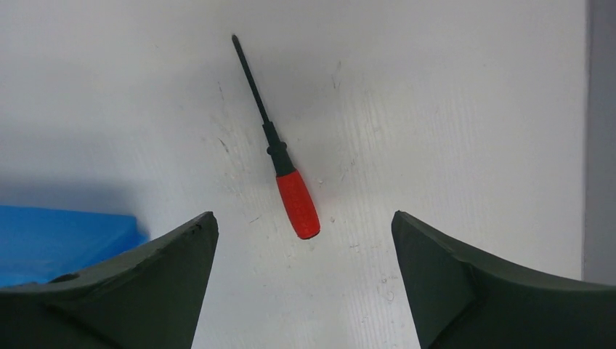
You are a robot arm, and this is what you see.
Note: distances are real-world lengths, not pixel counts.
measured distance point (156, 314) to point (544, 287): 0.092m
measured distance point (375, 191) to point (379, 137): 0.046m
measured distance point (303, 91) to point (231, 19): 0.073m
